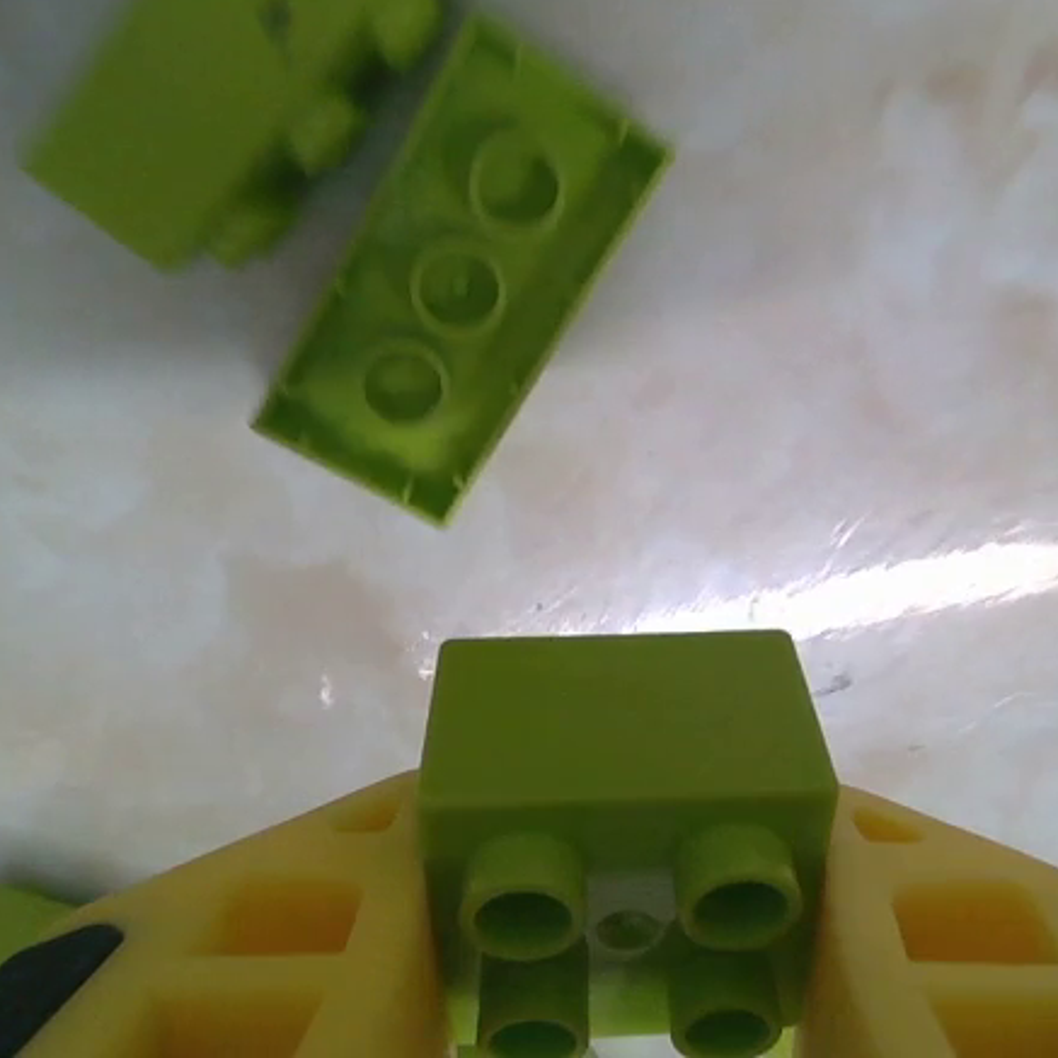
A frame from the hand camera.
Which side of the small green lego near (3,918) is the midpoint between the small green lego near (3,918) and the large green lego near (226,90), left or right? -> right
A box must be placed so both the small green lego near (3,918) and the wide green lego near (521,180) are to its left in the image. Which one should it sit just beside, the small green lego near (3,918) or the wide green lego near (521,180)? -> the wide green lego
If a tape measure were stretched from the wide green lego near (521,180) to the large green lego near (226,90), which way would it unroll in the image, left or right? -> left
